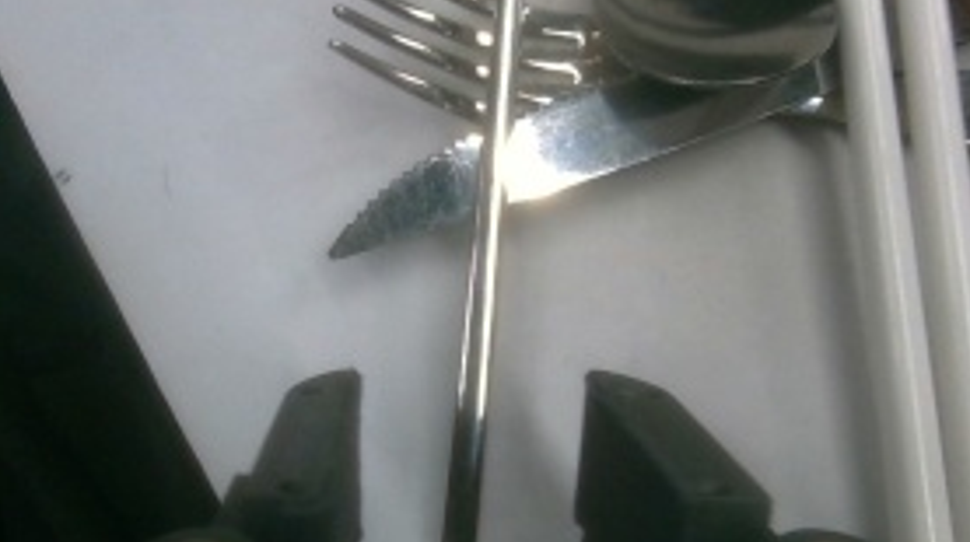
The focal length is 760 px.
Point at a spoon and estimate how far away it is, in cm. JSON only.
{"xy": [716, 19], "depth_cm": 10.7}
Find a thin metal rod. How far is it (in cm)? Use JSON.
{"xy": [467, 452], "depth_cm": 12.5}
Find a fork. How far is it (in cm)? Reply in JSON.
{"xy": [569, 64], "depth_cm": 12.9}
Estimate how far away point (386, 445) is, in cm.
12.8
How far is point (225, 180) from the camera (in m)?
0.135
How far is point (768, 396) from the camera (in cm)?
12.5
